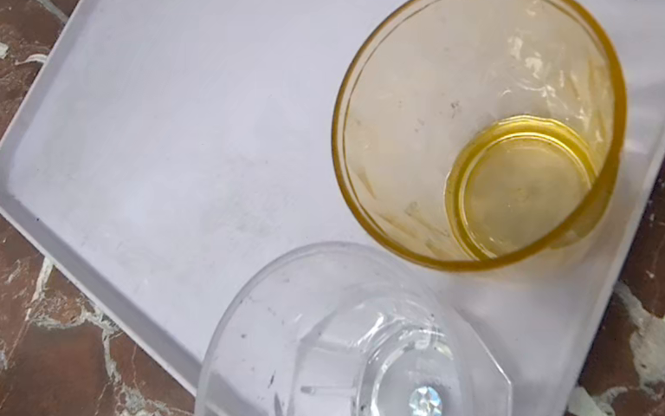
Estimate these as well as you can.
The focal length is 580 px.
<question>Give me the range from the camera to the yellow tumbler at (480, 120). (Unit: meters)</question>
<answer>0.242 m.</answer>
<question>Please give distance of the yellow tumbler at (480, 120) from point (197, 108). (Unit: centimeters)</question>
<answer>17.6 cm.</answer>
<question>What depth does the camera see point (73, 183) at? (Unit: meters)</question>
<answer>0.380 m.</answer>
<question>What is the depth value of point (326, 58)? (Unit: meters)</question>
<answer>0.308 m.</answer>
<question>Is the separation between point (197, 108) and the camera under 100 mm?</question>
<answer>No.</answer>
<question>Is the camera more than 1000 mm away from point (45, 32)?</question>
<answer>No.</answer>
